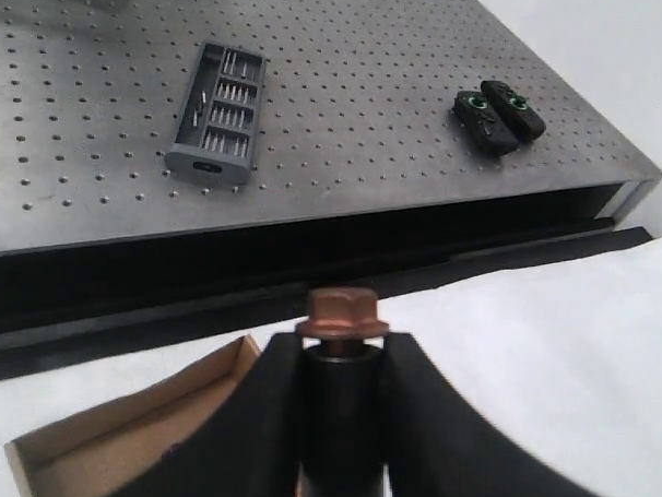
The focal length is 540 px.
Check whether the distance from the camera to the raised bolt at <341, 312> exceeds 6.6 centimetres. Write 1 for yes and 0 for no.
1
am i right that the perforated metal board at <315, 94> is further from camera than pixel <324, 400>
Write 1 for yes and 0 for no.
1
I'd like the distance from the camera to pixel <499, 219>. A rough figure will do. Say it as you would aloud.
fifty-seven centimetres
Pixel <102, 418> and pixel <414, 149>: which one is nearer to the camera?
pixel <102, 418>
